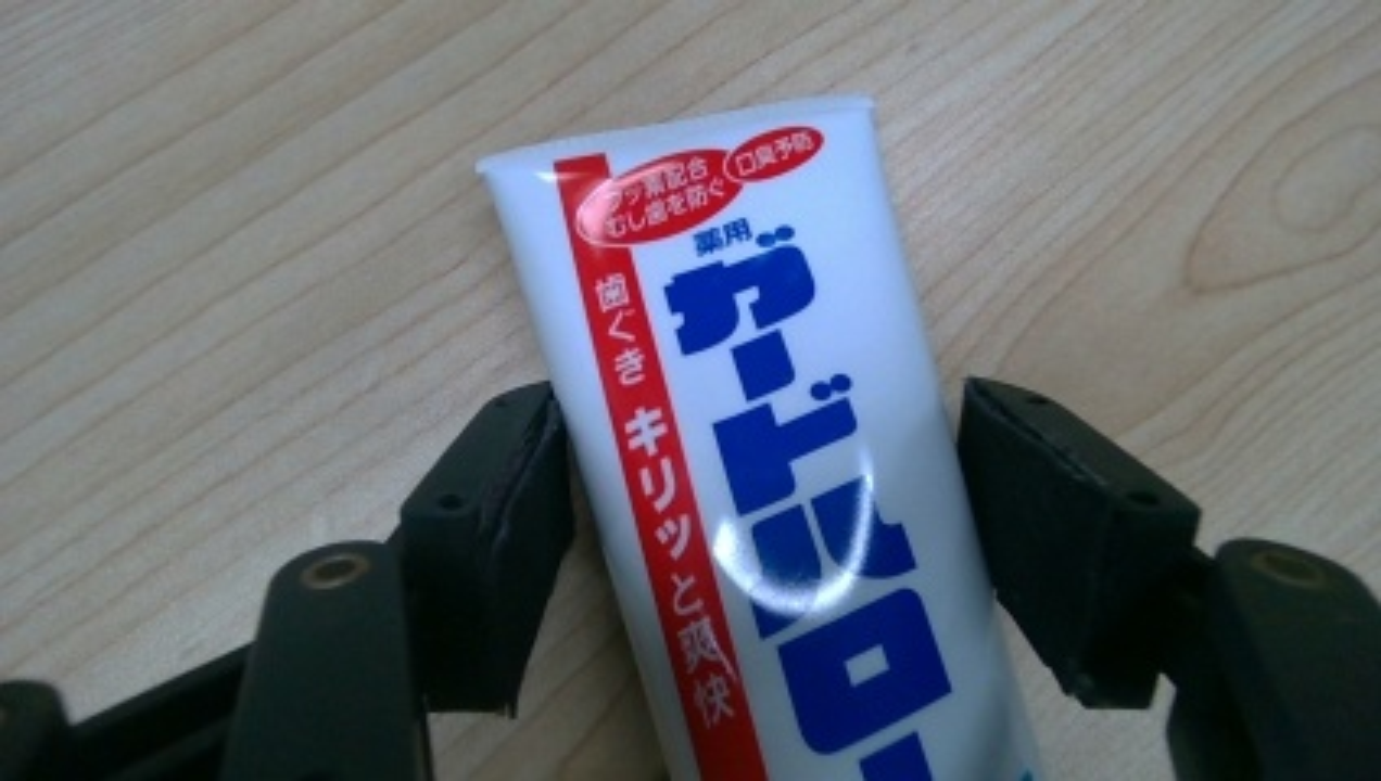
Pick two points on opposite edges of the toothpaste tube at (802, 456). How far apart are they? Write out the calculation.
Actual size ~ 4.4 cm
Endpoints: (592, 509), (946, 420)
Size in pixels = sqrt((946 - 592)**2 + (509 - 420)**2) = 365 px
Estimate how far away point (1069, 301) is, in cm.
11.3
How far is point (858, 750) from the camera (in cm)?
7.4
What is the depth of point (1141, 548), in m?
0.064
